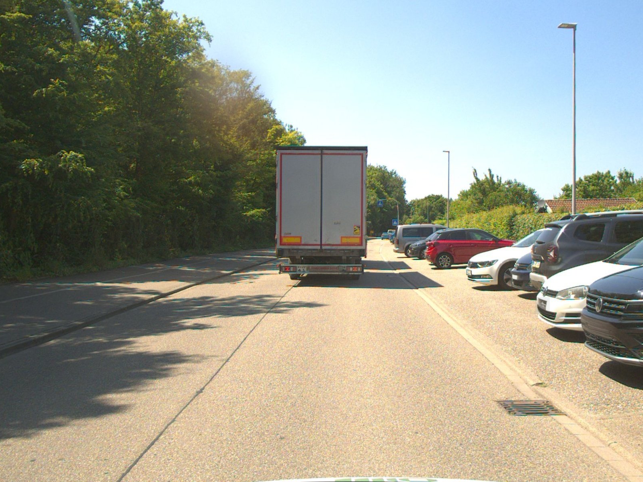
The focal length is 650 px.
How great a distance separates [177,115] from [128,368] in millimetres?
24043

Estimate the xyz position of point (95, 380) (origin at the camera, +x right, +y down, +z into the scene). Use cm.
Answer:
(-237, 140, 694)

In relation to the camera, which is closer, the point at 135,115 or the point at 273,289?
the point at 273,289

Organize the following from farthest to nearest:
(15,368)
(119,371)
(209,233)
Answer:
(209,233) → (15,368) → (119,371)

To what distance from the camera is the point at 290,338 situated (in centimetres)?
909

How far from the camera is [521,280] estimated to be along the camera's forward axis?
14.1m

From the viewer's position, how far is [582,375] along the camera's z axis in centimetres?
669

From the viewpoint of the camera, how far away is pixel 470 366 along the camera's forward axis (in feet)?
24.0

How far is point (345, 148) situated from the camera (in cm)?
1779

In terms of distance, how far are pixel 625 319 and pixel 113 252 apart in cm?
2561

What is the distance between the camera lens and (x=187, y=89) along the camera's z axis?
3014cm

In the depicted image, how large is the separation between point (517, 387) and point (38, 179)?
1775cm

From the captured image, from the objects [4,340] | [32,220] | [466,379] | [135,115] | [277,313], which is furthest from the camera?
[135,115]

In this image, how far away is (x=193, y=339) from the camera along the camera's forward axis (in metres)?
9.34

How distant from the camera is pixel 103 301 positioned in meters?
14.1

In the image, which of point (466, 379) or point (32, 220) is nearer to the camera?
point (466, 379)

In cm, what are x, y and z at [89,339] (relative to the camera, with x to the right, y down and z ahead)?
(-344, 139, 982)

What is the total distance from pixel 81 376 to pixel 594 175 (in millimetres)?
55254

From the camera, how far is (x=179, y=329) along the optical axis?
10.3 metres

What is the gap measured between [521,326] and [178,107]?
81.5 feet

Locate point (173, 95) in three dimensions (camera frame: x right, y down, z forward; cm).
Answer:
(-693, -650, 3077)

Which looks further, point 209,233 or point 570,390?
point 209,233

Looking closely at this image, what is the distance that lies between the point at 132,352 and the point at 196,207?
1361 inches
